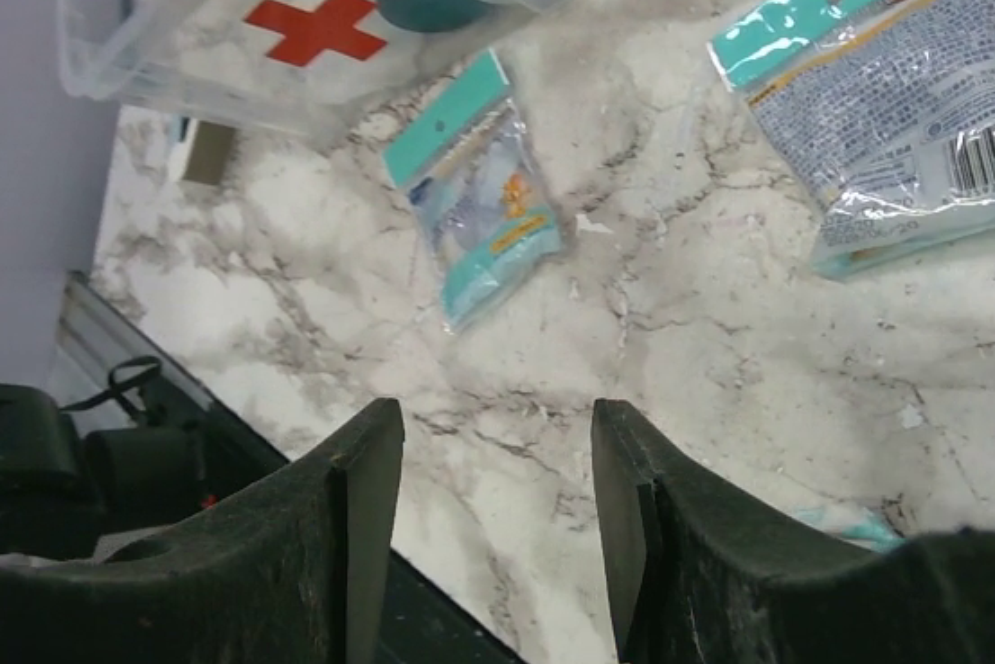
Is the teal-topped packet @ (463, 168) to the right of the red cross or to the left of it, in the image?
right

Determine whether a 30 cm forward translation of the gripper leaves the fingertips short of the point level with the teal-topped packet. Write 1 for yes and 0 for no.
0

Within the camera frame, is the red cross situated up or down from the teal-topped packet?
up

